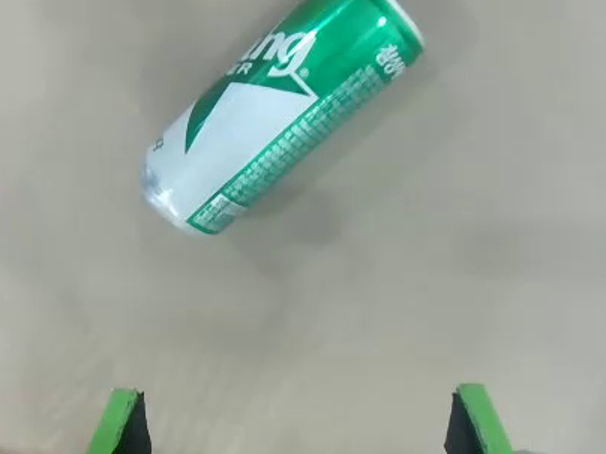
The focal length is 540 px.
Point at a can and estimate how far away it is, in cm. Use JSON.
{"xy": [347, 39], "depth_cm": 20.2}
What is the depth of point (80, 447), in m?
0.343
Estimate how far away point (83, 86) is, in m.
0.276
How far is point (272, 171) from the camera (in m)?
0.230
